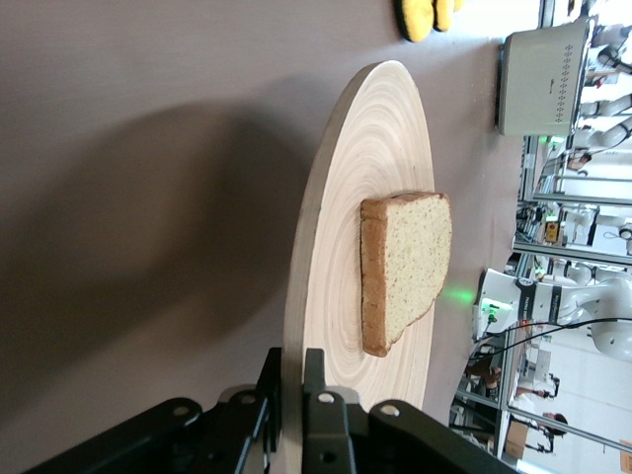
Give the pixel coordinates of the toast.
411,268
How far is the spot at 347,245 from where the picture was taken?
0.25 m.
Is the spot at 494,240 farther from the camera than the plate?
Yes.
